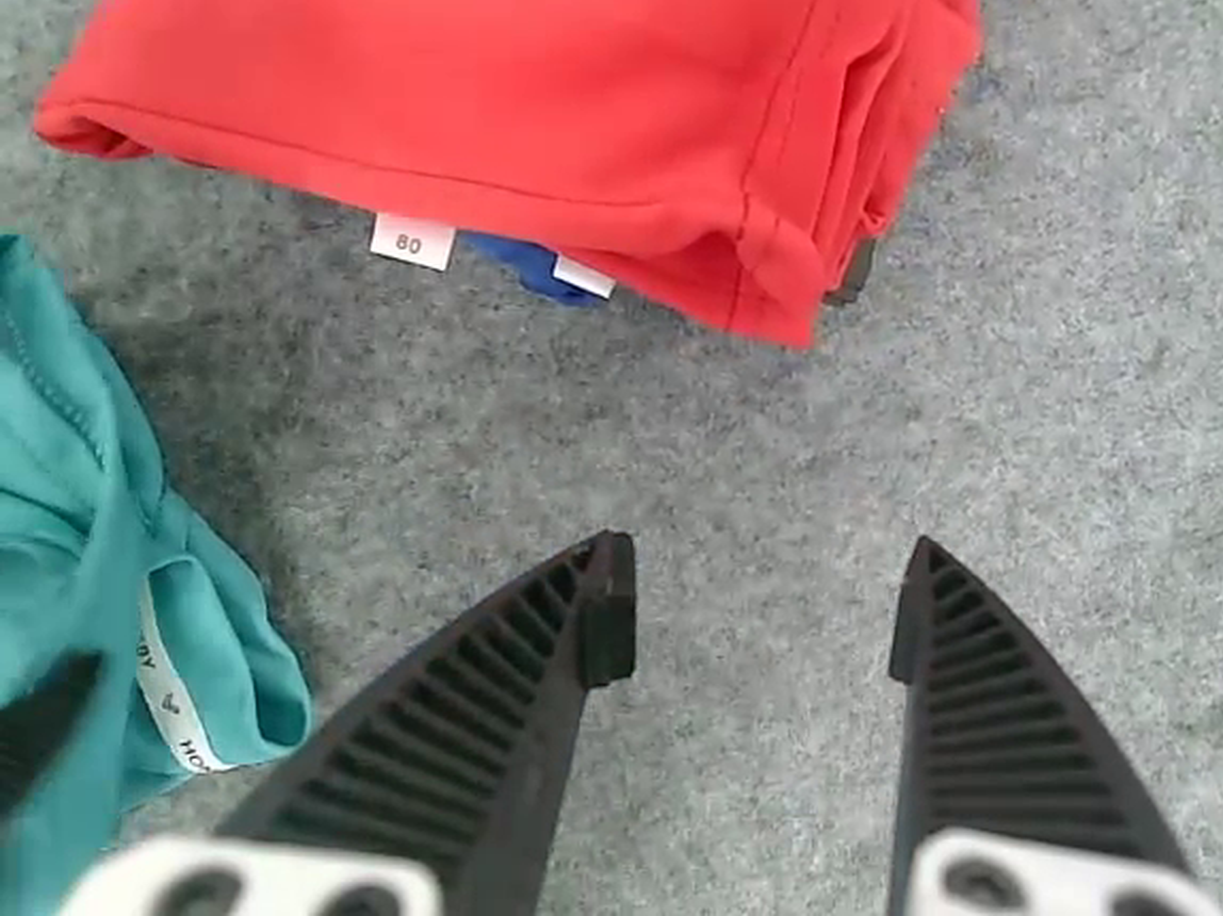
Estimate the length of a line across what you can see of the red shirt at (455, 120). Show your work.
Actual span ~ 17.9 cm
Edge pixels: (35, 120), (938, 120)
Span in the image = 938 - 35 = 903 px
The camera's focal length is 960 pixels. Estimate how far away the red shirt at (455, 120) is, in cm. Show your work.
Depth = focal length * actual span / span in the image = 960 * 17.9 / 903 = 19.0 cm
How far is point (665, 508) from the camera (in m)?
0.25
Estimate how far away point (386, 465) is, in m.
0.25
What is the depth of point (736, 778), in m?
0.26
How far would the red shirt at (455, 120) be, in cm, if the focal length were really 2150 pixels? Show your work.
Depth = focal length * actual span / span in the image = 2150 * 17.9 / 903 = 42.6 cm
